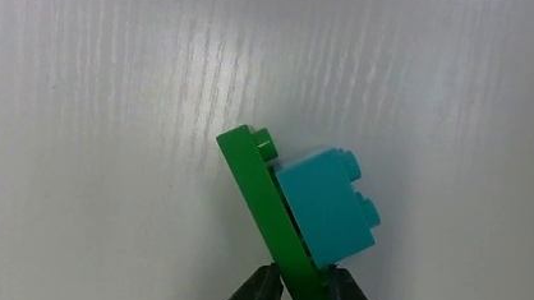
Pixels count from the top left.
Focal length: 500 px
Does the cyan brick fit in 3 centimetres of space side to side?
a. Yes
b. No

a

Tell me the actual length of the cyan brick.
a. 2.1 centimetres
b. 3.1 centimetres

b

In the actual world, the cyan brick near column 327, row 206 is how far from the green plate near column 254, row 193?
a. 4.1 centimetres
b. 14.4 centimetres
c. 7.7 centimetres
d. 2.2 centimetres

d

